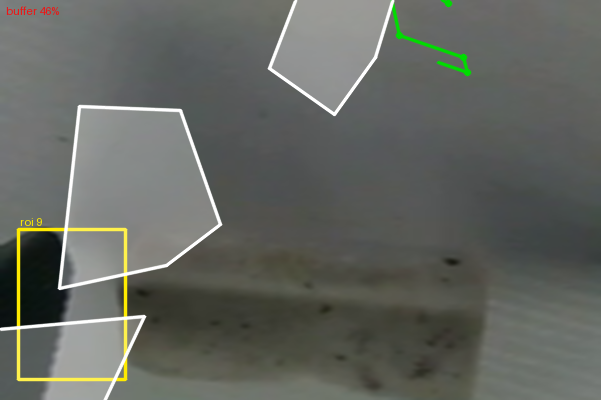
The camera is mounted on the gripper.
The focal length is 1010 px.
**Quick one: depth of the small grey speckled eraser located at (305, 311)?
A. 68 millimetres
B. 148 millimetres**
B

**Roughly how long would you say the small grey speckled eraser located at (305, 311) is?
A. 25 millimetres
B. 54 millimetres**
B

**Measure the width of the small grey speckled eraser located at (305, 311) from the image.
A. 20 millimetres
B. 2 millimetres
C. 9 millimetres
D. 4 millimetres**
A

